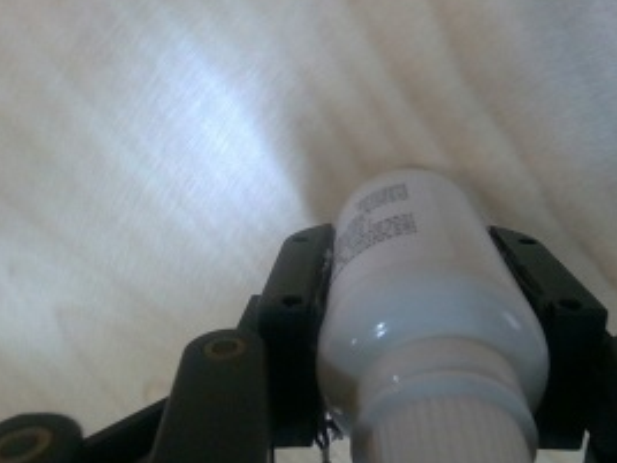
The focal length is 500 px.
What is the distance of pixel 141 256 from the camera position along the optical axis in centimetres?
12.2

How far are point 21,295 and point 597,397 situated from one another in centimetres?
12.8

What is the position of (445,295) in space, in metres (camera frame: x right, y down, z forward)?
(0.019, 0.009, 0.066)

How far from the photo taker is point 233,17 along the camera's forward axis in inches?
3.93

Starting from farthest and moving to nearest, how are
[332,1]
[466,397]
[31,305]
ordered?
[31,305], [332,1], [466,397]

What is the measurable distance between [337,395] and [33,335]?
0.319 feet

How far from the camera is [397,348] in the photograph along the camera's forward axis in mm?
66

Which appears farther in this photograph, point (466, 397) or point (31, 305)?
point (31, 305)

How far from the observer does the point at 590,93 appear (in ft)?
0.320

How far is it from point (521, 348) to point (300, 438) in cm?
3.8

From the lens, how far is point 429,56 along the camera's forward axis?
0.098 meters

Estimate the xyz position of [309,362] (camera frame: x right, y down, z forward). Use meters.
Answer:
(0.000, 0.021, 0.078)

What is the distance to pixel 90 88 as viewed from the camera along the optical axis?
4.25 inches

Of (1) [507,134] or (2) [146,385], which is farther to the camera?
(2) [146,385]

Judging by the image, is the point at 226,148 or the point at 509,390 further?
the point at 226,148

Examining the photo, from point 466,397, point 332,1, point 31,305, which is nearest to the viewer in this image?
point 466,397

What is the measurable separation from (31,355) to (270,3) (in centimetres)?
10.7

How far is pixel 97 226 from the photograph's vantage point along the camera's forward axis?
120mm

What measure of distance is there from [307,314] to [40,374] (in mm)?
97

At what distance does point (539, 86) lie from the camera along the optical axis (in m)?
0.098

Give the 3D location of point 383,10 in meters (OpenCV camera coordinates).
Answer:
(0.015, -0.042, 0.096)

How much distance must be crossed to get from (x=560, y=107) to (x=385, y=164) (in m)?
0.038

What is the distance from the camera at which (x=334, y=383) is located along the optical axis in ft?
0.233
